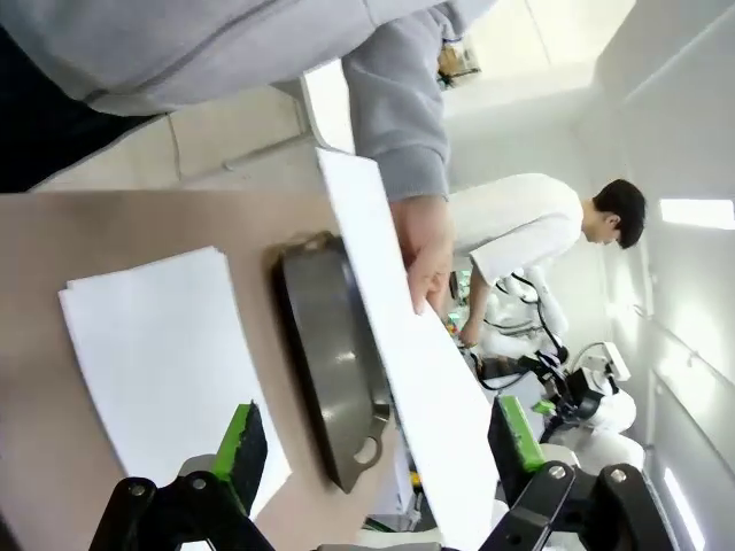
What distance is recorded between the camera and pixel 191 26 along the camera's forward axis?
9.57 inches

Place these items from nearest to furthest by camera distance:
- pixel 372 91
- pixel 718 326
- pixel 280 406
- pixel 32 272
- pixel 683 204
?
pixel 32 272 < pixel 372 91 < pixel 280 406 < pixel 718 326 < pixel 683 204

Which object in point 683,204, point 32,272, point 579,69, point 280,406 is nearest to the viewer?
point 32,272

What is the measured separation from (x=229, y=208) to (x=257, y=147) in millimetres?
2005

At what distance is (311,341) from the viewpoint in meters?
0.618

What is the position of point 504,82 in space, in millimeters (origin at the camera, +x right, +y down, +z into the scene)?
(1405, -1973, 3697)

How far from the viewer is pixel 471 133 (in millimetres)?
4407

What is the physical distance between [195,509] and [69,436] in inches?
9.23

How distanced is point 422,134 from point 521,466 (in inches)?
12.65

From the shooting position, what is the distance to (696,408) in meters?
2.411

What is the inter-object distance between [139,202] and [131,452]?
0.223 meters

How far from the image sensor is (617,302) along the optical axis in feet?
14.061

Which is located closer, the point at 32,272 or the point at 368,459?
the point at 32,272

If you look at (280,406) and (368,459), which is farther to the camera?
(368,459)

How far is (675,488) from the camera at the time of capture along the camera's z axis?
2.626 meters

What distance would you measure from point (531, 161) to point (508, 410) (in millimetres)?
5044

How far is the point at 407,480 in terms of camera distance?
6.834 feet

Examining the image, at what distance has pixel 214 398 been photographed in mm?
394

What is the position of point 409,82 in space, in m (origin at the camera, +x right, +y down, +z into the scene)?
(0.043, -0.190, 0.371)

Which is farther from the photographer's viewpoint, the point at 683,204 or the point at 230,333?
the point at 683,204

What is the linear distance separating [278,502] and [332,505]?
15.6 cm

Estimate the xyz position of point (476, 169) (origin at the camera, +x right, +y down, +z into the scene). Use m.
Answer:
(1.323, -1.296, 4.720)

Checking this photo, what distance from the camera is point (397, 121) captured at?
0.365 meters
